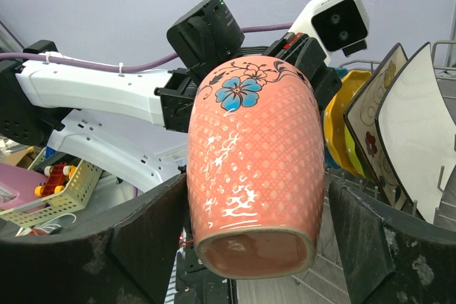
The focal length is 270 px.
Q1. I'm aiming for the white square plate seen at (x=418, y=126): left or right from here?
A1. That's right.

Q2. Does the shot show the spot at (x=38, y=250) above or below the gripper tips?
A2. The spot at (x=38, y=250) appears below the gripper tips in the shot.

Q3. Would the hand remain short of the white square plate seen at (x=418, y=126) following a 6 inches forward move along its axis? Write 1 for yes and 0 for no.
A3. 1

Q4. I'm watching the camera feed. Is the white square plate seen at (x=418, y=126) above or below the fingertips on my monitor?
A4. The white square plate seen at (x=418, y=126) appears above the fingertips in the camera image.

